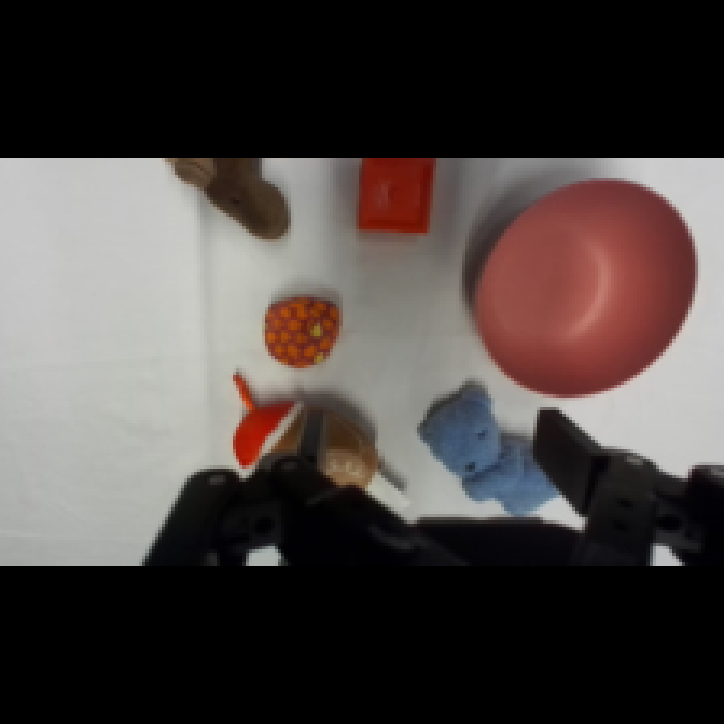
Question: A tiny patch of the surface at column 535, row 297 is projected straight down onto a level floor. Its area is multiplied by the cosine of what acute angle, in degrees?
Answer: 0

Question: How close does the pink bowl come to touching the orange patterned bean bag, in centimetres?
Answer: 11.6

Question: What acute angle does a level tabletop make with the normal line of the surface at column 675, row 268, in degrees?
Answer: 25

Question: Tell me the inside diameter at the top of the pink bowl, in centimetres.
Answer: 15.5

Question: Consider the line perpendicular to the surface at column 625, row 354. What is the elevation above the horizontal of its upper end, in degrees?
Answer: 24

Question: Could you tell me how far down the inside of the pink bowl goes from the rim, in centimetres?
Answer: 5.8

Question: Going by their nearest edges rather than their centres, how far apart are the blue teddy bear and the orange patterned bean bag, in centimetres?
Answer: 11.9

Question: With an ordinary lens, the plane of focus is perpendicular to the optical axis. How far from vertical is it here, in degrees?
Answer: 73

